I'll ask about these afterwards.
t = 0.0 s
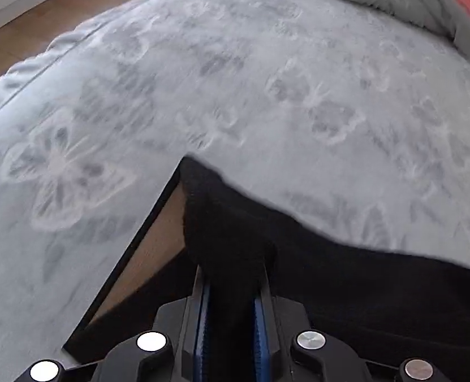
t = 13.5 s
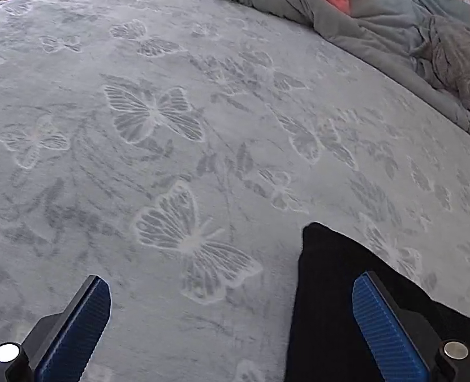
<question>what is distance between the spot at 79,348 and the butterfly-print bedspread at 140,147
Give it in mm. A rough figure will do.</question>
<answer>Roughly 284 millimeters in a straight line.</answer>
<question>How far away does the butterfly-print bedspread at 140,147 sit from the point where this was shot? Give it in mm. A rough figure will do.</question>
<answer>The butterfly-print bedspread at 140,147 sits about 348 millimeters away.</answer>
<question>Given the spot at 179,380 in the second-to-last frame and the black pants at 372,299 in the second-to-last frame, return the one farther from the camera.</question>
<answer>The black pants at 372,299 in the second-to-last frame.</answer>
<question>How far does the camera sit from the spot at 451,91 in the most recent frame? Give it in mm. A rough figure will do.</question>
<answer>It's 1222 millimeters away.</answer>
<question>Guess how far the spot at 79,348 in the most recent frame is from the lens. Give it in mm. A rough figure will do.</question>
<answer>Looks like 84 millimeters.</answer>
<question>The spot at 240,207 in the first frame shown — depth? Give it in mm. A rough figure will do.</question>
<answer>Somewhere near 269 millimeters.</answer>
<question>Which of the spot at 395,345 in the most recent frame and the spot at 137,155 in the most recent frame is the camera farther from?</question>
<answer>The spot at 137,155 in the most recent frame is the farther one.</answer>
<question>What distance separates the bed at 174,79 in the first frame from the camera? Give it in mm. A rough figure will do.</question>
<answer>Looks like 356 millimeters.</answer>
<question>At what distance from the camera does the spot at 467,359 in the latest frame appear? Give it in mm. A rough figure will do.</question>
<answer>Depth: 63 millimeters.</answer>
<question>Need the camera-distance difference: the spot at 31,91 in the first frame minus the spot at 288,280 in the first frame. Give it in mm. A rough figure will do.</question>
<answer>Roughly 56 millimeters farther from the camera.</answer>
